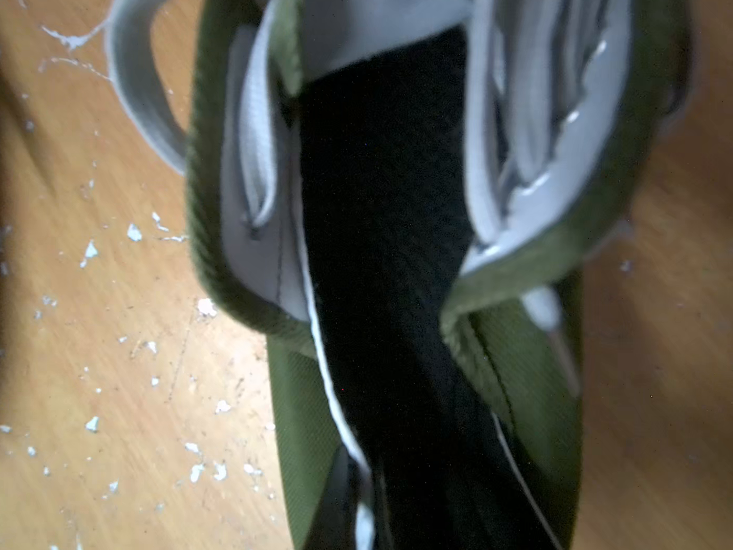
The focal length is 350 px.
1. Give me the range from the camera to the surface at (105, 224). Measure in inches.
6.5
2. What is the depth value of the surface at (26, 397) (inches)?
6.8
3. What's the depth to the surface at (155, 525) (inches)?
6.2
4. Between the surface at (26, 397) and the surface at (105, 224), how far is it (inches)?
3.7
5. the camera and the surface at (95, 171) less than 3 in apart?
No.
